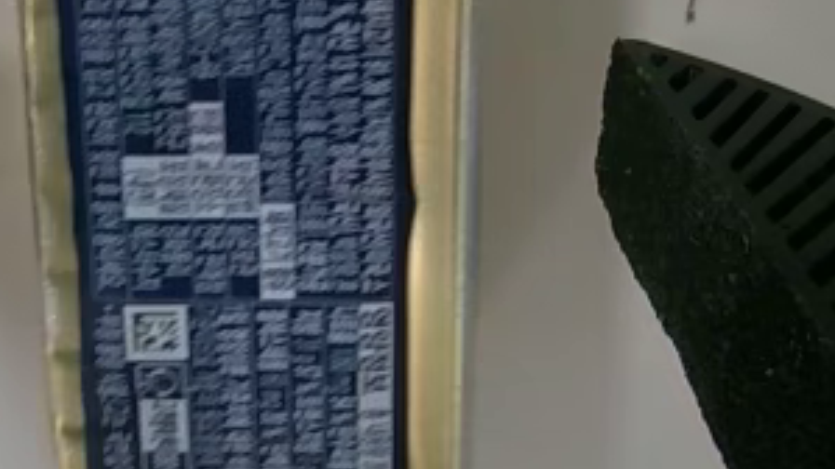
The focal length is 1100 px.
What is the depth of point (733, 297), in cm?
9.3
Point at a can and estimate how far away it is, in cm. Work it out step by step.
Pixel: (252, 101)
Edges: (33, 163), (474, 166)
Apparent size = √((474 − 33)² + (166 − 163)²) = 441 px
Real size ≈ 5.0 cm
Distance = focal length × real size ÷ apparent size = 1100 × 5.0 ÷ 441 = 12.5 cm
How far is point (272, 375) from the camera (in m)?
0.129
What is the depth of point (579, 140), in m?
0.181
